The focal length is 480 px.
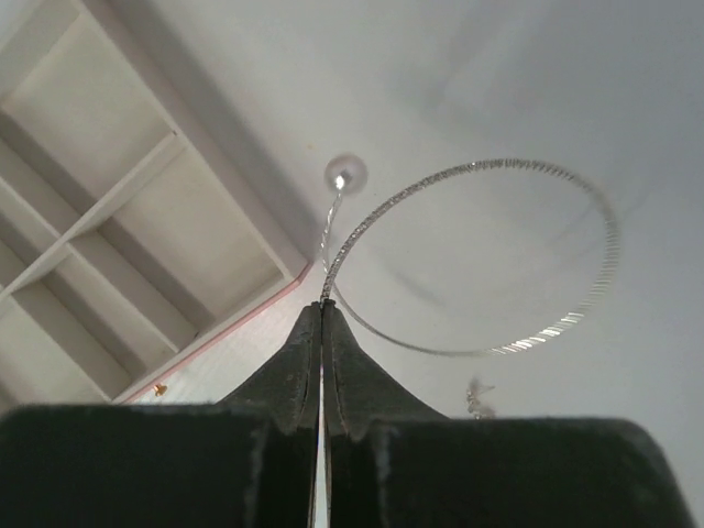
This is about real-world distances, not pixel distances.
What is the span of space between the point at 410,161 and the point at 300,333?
0.130 m

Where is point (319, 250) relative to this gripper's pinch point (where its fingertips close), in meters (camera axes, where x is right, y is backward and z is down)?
(-0.007, -0.090, -0.024)

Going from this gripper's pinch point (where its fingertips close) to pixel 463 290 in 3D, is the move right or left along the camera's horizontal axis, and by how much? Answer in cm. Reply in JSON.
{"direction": "right", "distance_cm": 6.4}

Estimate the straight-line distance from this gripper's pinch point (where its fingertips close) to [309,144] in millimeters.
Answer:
106

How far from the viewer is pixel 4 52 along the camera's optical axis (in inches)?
8.09

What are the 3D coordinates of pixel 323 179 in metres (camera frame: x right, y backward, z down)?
(-0.014, -0.229, -0.041)

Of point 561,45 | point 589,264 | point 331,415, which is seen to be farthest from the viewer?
point 589,264

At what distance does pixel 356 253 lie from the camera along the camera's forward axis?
0.237m

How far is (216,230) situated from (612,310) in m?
0.197

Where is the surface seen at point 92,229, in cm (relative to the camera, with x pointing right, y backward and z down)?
(-13.3, -23.6, -1.8)

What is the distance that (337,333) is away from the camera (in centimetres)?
11.8

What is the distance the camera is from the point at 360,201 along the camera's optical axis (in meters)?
0.230

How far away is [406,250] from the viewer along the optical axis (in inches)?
9.22

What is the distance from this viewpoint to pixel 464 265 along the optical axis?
0.233 metres

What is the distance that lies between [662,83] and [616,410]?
0.512ft

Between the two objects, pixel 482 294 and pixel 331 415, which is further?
pixel 482 294

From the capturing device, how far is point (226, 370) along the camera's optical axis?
265 millimetres

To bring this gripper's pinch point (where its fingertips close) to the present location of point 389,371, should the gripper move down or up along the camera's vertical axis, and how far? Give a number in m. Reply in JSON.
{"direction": "down", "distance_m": 0.040}

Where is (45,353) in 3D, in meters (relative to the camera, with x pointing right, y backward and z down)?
(-0.182, -0.271, 0.053)

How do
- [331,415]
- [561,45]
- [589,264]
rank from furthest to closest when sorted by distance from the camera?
[589,264]
[561,45]
[331,415]

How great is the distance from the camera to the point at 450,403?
0.255 m

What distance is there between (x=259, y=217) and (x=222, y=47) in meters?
0.081

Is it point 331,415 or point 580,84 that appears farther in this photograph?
point 580,84

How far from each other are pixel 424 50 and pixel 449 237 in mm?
85

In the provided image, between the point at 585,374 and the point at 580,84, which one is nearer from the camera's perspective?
the point at 580,84

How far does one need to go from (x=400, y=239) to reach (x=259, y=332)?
0.302ft

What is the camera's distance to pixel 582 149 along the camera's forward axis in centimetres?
21.3
